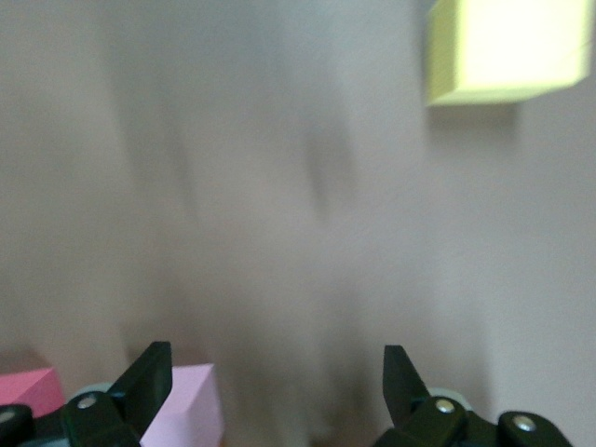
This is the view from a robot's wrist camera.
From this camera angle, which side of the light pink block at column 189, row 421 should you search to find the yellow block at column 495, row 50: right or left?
right
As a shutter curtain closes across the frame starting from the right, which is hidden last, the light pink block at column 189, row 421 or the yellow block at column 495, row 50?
the light pink block
